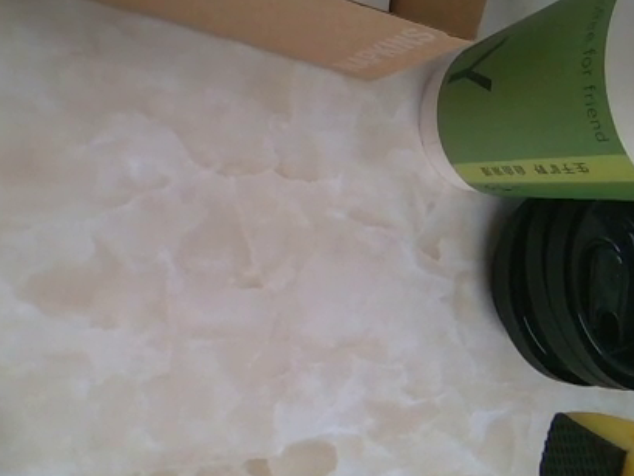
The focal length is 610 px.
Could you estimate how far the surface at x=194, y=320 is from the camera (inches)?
Around 8.6 in.

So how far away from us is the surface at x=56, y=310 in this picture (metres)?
It's roughly 0.193 m from the lens.

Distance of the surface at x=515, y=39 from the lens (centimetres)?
Estimated at 22.6 cm.

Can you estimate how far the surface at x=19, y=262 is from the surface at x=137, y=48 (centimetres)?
Looks like 8.4 cm.

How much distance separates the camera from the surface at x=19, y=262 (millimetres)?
Its depth is about 187 mm.

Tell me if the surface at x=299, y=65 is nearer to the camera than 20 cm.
No

